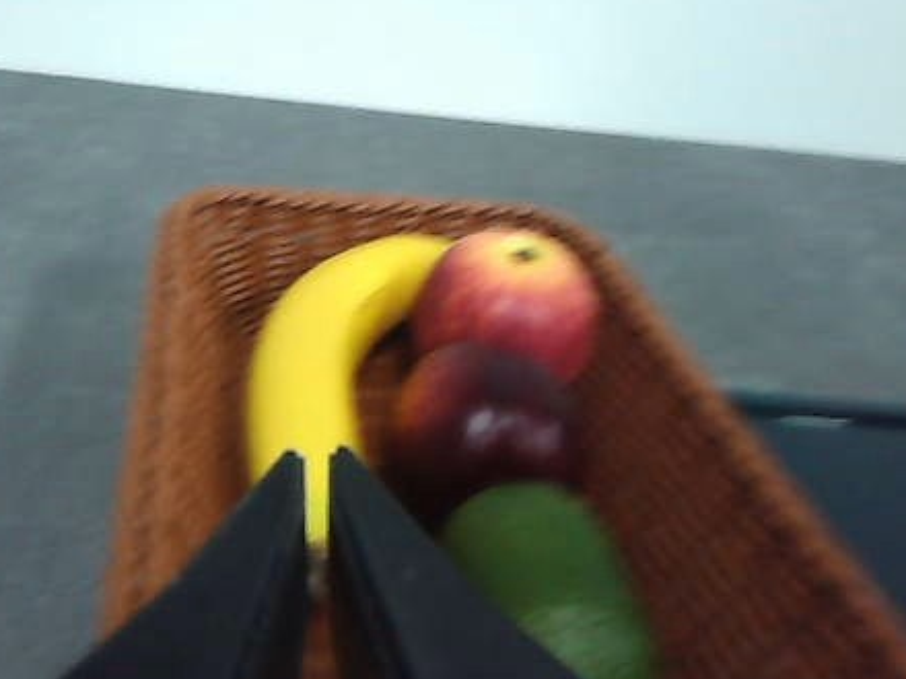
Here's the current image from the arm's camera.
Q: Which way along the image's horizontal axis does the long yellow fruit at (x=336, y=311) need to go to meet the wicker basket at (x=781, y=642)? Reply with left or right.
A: right
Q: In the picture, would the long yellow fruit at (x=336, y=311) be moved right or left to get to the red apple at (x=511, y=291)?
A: right
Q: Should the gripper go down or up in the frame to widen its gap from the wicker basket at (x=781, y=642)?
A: up
